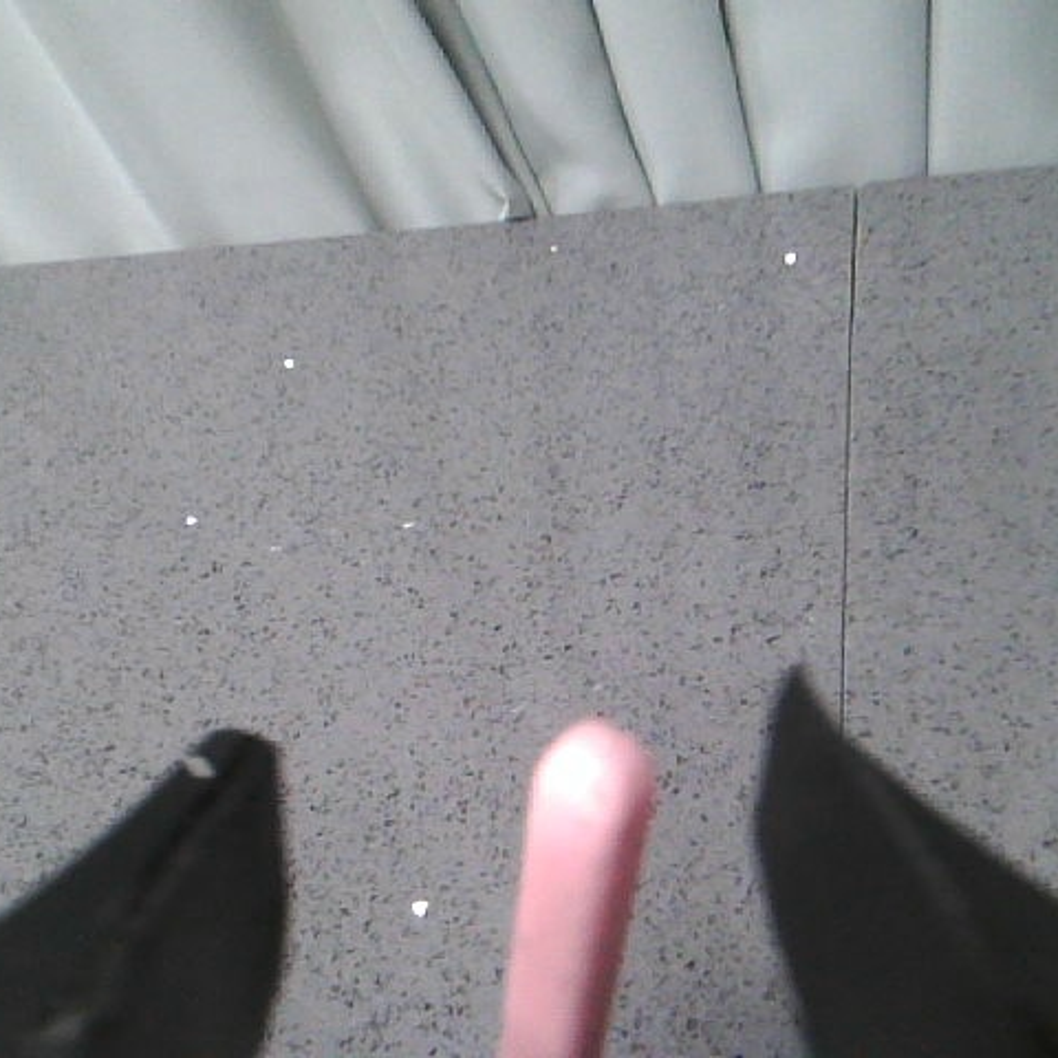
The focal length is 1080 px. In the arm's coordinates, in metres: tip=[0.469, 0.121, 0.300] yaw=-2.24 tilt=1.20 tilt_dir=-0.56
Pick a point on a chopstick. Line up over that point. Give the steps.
Chopstick: at (580, 884)
Spot straight below the gripper: below the picture
Gap right in the picture ≈ 0.012 m
Gap up in the picture ≈ -0.025 m (as if seen from straight overhead; perspective puts the point's pixel above the landing spot)
Picture right, in the arm's axes = (cos(yaw), sin(yaw)) = (cos(-2.24), sin(-2.24)) = (-0.620, -0.784)
Picture up, in the arm's axes = (-sin(yaw), cos(yaw)) = (0.784, -0.620)
Move = gap right · picture right + gap up · picture up = 0.012 · (-0.620, -0.784) + (-0.025) · (0.784, -0.620) = (-0.027, 0.006) m
Goal = tip + move = (0.469, 0.121) + (-0.027, 0.006) = (0.442, 0.127) m
Distance to move = √((-0.027)² + 0.006²) = 0.028 m
Lined up before the move (within 0.02 m)? 0.028 ≥ 0.02, so no
